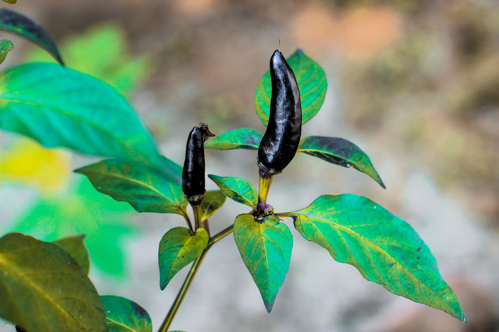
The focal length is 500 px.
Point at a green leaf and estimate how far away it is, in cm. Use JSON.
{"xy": [376, 248], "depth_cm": 16.1}
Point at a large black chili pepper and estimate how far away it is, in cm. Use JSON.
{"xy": [281, 118], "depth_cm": 15.7}
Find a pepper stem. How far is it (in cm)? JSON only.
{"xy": [264, 188], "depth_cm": 17.8}
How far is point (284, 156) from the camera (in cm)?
16.5
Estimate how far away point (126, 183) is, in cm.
17.8
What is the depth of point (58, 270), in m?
0.14
